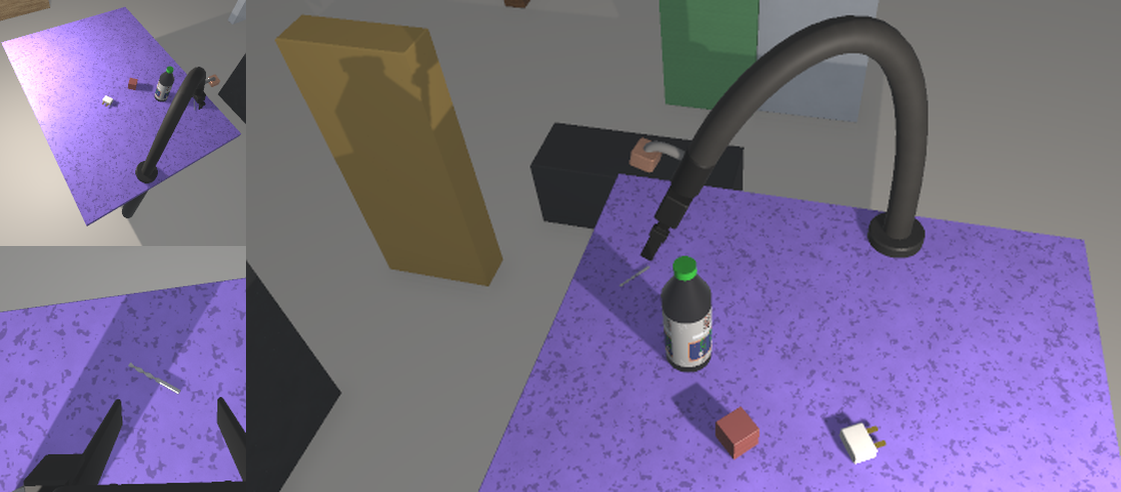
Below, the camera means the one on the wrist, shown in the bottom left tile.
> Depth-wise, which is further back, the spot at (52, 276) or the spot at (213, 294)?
The spot at (52, 276).
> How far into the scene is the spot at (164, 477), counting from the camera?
20.3 centimetres.
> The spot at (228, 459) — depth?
18.7 centimetres.
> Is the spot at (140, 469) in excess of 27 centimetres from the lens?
No.
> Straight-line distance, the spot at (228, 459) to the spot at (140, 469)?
8.3 centimetres.
